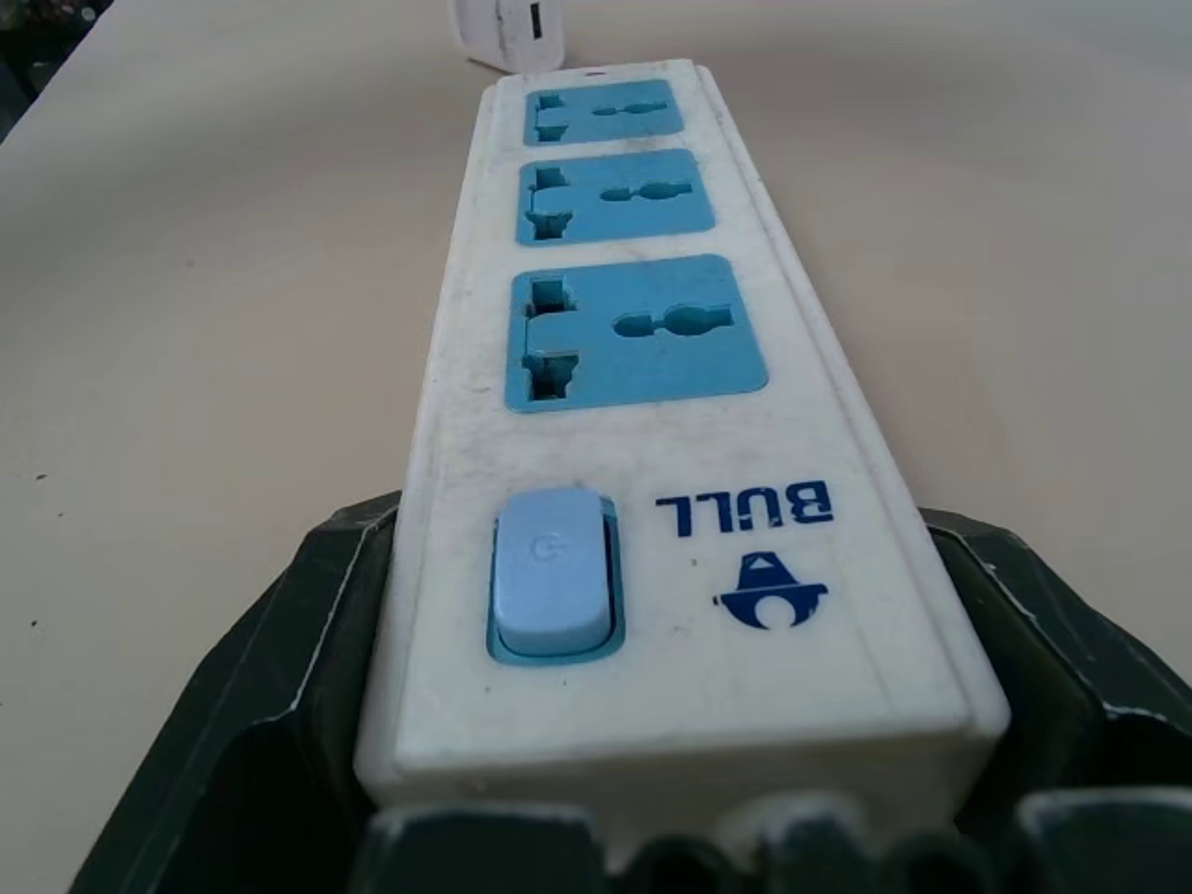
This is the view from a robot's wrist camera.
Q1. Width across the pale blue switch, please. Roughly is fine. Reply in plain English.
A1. The pale blue switch is approximately 1 centimetre in width.

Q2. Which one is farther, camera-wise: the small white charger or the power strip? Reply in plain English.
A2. Of the small white charger and the power strip, the one farther from the camera is the small white charger.

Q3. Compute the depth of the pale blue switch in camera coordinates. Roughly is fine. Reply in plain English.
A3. The camera is separated from the pale blue switch by 7 centimetres.

